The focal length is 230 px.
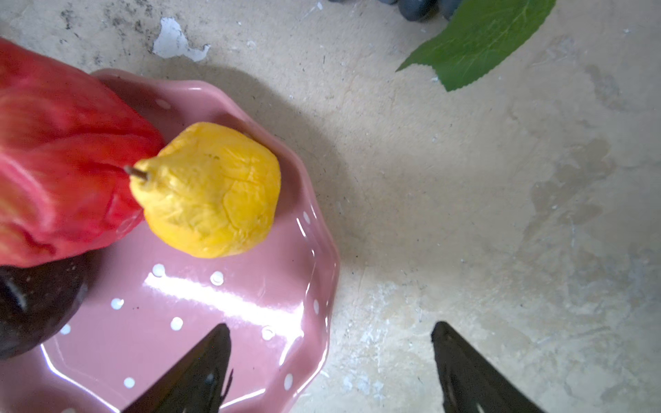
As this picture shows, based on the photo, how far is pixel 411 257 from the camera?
5.77 inches

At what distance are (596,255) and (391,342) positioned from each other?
5.66 inches

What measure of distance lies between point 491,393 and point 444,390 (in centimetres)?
3.0

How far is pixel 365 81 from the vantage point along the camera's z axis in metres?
0.138

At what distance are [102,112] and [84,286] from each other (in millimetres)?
91

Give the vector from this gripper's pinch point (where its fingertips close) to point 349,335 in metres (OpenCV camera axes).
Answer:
(0.013, 0.026, 0.054)

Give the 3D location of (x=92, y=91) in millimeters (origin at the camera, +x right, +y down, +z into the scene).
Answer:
(-85, -38, 83)

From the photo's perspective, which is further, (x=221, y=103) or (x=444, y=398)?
(x=221, y=103)

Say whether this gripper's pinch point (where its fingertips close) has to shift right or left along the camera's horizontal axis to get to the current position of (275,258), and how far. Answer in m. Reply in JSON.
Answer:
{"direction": "left", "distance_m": 0.031}

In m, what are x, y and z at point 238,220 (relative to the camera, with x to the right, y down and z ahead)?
(-0.035, 0.005, 0.090)

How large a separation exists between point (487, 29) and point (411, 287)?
136 mm

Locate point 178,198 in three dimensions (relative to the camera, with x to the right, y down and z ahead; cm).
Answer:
(-4.7, -0.2, 7.3)

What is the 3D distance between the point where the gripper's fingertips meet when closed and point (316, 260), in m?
0.042

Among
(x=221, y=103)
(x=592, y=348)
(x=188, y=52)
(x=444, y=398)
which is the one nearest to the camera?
(x=444, y=398)

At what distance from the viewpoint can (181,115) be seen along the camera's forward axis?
122 mm

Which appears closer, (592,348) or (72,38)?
(72,38)

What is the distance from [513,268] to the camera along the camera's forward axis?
0.150 m

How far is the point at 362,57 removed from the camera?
13.7 cm

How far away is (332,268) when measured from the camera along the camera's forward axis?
12.0 cm

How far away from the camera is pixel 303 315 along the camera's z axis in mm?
135

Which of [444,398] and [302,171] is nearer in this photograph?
[444,398]

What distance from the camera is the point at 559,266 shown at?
0.151 m

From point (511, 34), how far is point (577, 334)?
0.182 meters

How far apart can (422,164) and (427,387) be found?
136 mm

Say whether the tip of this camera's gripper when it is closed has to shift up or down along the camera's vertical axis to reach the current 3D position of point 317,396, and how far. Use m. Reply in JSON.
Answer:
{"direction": "down", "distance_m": 0.065}

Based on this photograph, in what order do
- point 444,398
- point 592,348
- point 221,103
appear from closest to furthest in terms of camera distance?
point 444,398, point 221,103, point 592,348

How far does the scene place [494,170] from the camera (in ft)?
0.474
